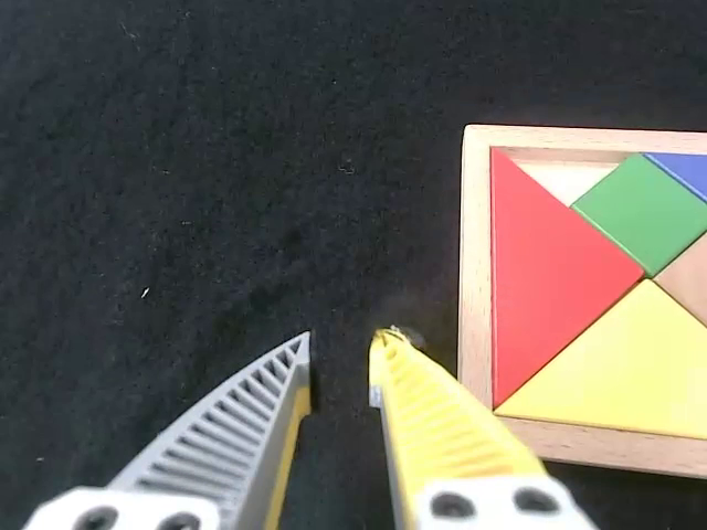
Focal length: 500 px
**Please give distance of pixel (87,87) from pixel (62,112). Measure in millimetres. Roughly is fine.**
16 mm.

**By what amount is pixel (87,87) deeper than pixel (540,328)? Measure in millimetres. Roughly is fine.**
74 mm.

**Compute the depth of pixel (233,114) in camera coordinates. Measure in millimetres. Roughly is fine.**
215 mm.

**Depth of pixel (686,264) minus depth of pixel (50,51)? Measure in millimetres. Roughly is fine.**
-80 mm.

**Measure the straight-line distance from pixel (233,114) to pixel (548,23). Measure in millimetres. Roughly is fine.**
143 mm.

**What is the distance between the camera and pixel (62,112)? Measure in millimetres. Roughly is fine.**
224 mm.

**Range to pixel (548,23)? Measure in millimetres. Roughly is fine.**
220 mm.

